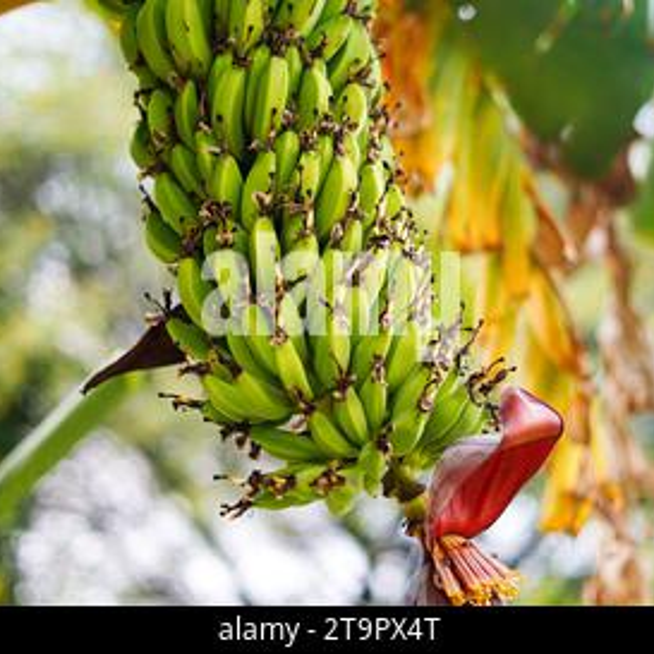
**In this image, is the unripe banana located at 231,111 narrower than 0.02 meters?**
no

**What's the range from the camera to the red banana blossom located at 482,501? Measure in m.**
about 1.93 meters

**Say the depth of the unripe banana located at 231,111. Measure in m.**
about 2.07 meters

